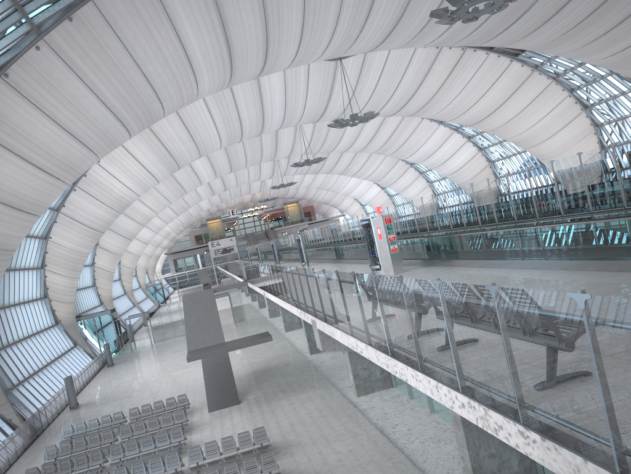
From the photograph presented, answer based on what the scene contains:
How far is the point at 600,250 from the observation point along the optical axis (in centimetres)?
961

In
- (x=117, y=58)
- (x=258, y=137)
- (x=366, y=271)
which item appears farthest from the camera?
(x=258, y=137)

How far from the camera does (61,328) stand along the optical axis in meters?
42.8

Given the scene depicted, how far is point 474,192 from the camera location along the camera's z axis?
54.0 feet

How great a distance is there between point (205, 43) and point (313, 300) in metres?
18.0

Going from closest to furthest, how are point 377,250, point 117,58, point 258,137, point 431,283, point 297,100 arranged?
point 431,283
point 377,250
point 117,58
point 297,100
point 258,137

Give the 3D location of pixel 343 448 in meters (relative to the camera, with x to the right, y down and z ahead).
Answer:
(0.87, 6.57, 17.02)

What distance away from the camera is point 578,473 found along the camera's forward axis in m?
3.50

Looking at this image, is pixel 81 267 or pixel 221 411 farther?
pixel 81 267

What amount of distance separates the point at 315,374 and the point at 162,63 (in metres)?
16.3

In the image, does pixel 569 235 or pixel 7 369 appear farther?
pixel 7 369

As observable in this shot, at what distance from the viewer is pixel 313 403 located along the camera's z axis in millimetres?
22261

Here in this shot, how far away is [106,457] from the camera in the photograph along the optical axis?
19965 millimetres

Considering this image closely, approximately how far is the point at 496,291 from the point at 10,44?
71.3ft

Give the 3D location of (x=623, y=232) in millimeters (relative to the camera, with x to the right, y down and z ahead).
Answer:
(5076, -76, 8994)

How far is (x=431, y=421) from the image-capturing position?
58.7 feet

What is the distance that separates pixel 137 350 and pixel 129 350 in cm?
88

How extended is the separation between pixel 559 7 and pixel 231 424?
92.1 ft

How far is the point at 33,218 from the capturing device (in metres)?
27.3

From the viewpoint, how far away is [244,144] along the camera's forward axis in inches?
2383

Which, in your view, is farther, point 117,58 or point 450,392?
point 117,58

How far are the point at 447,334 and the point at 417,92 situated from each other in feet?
148

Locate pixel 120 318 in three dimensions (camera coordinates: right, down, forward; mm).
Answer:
(-18099, 7577, 50712)
